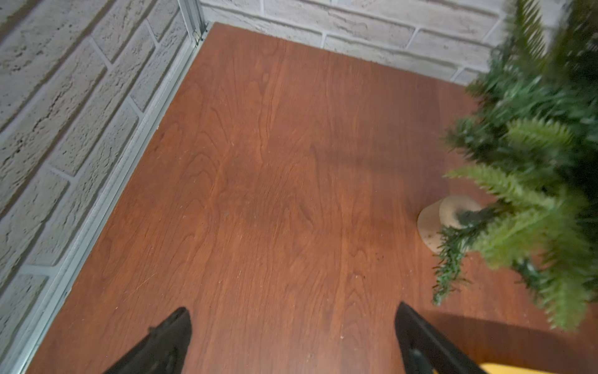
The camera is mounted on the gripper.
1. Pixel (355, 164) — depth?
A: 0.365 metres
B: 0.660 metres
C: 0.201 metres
A
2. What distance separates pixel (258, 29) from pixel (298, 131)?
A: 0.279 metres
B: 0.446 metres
A
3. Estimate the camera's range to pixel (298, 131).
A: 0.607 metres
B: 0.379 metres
B
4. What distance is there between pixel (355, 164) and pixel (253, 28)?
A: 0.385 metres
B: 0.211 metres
A
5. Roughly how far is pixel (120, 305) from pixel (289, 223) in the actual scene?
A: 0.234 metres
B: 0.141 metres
A
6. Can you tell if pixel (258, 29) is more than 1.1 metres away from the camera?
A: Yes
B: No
B
